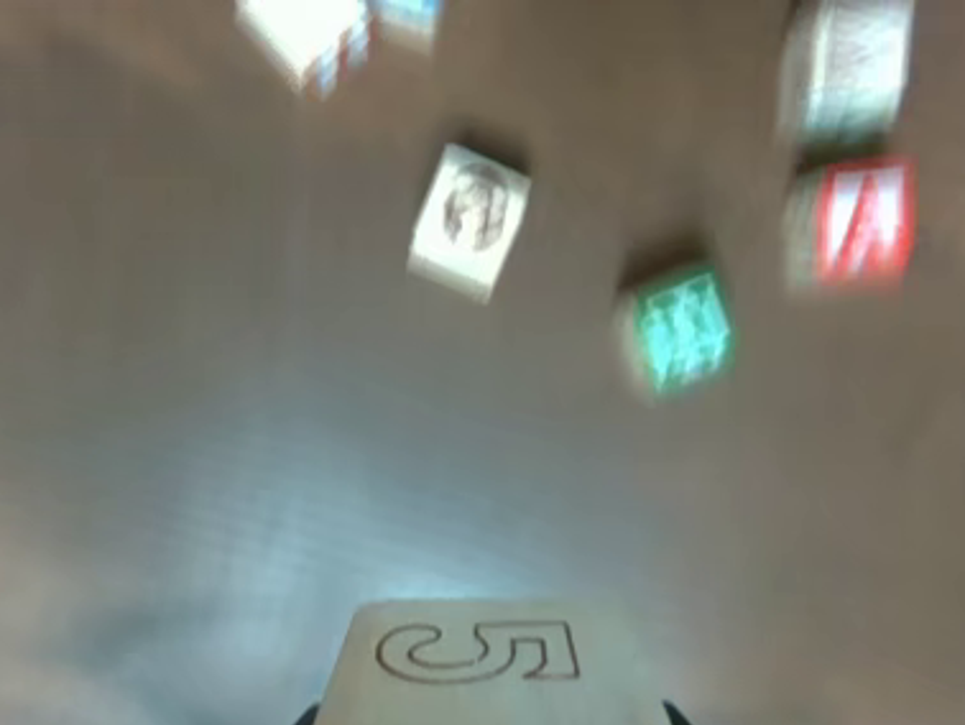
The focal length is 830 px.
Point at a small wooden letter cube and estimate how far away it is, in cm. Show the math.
Position in the image: (846, 54)
Edge pixels: (782, 74), (907, 74)
Apparent size = 907 - 782 = 125 px
Physical size ~ 3.8 cm
Depth = focal length * physical size / apparent size = 830 * 3.8 / 125 = 25.2 cm
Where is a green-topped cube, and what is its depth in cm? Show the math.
Position in the image: (677, 322)
Edge pixels: (659, 279), (693, 381)
Apparent size = sqrt((693 - 659)**2 + (381 - 279)**2) = 108 px
Physical size ~ 3.6 cm
Depth = focal length * physical size / apparent size = 830 * 3.6 / 108 = 27.7 cm
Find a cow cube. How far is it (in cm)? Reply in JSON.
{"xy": [853, 215], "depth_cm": 26.7}
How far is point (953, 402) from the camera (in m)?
0.311
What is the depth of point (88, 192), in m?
0.292
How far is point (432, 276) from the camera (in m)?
0.299
